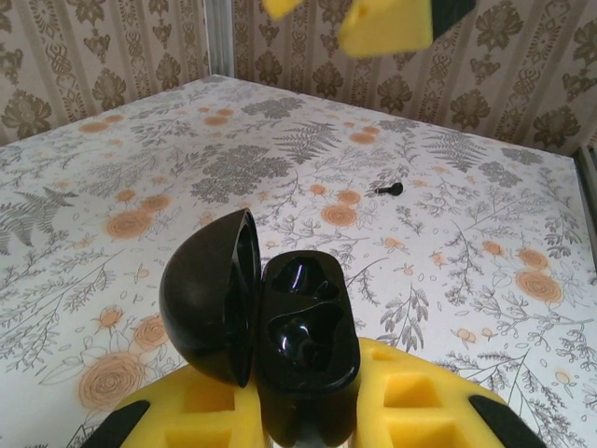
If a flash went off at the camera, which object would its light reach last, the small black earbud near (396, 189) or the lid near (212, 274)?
The small black earbud
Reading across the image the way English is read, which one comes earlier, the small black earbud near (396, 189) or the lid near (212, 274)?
The lid
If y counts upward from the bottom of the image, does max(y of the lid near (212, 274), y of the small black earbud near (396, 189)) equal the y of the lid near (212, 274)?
No
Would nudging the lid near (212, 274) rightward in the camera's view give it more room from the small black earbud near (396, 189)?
No
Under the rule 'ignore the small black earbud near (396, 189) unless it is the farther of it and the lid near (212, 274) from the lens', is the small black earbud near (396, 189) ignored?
No
